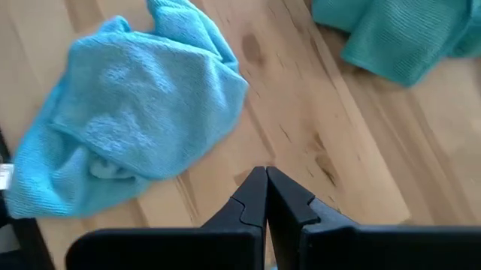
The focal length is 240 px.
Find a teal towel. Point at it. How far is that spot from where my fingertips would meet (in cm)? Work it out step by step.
Where the fingertips would meet: at (269, 177), depth ~ 10.9 cm
Teal towel: at (143, 107), depth ~ 19.1 cm
Ahead = object depth - fingertip depth = 19.1 - 10.9 = 8.2 cm
Right of the fingertips ~ -9.1 cm
Down from the fingertips ~ -4.1 cm
Straight-line distance = sqrt(ahead**2 + right**2 + down**2) = sqrt(8.2**2 + (-9.1)**2 + (-4.1)**2) = 12.9 cm
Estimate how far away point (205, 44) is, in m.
0.209
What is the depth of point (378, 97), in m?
0.225
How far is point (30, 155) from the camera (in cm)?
20.8
